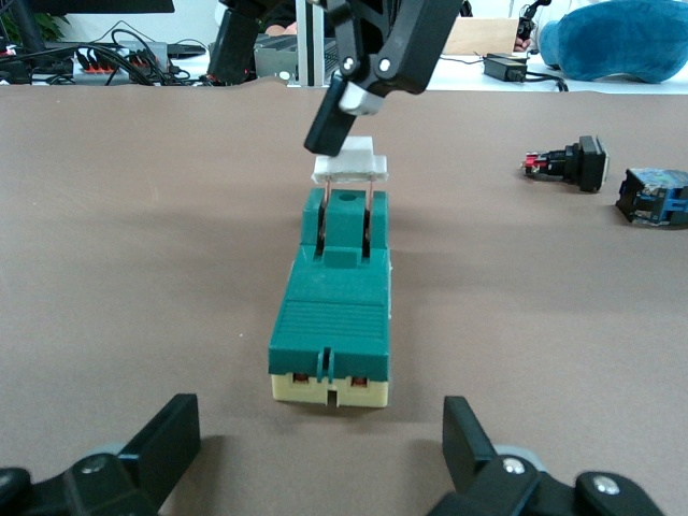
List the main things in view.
Green switch device, black robot arms, two small components, cables, blue cushion

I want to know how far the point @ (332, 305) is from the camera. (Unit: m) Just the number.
0.16

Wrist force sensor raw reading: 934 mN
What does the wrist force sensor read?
The wrist force sensor reads 934 mN.

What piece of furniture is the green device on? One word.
Table

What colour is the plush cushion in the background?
The cushion is blue.

